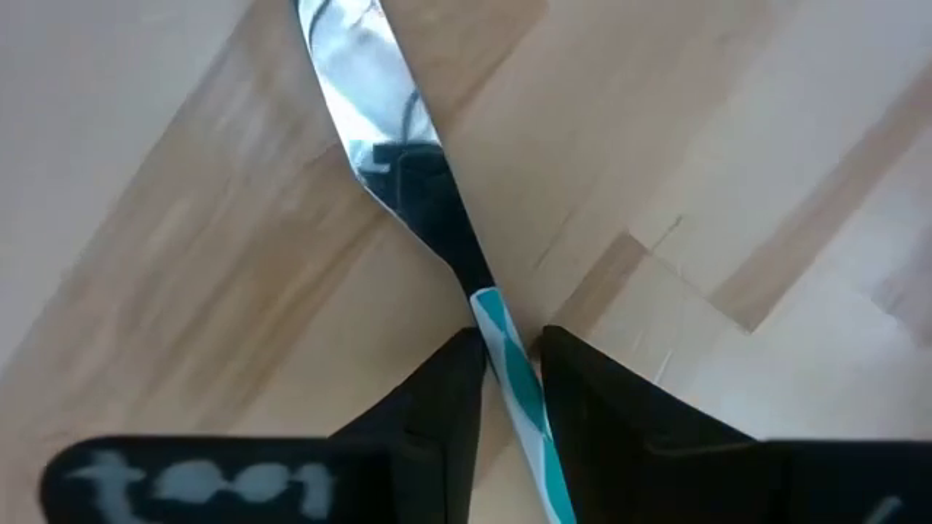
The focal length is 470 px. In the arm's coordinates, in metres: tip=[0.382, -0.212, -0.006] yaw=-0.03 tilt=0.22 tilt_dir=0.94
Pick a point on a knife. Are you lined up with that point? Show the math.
Knife: at (386, 131)
Going straight down, the gripper lands at: (513, 349)
Error right in the image ≈ -0.027 m
Error up in the image ≈ 0.049 m
Image right, in the arm's axes = (cos(yaw), sin(yaw)) = (cos(-0.03), sin(-0.03)) = (1.000, -0.030)
Image up, in the arm's axes = (-sin(yaw), cos(yaw)) = (0.030, 1.000)
Move = error right × image right + error up × image up = -0.027 × (1.000, -0.030) + 0.049 × (0.030, 1.000) = (-0.026, 0.050) m
New position = tip + move = (0.382, -0.212) + (-0.026, 0.050) = (0.356, -0.162) m
Length of the move = √((-0.026)² + 0.050²) = 0.056 m
Lined up (within 0.02 m)? 0.056 ≥ 0.02, so no
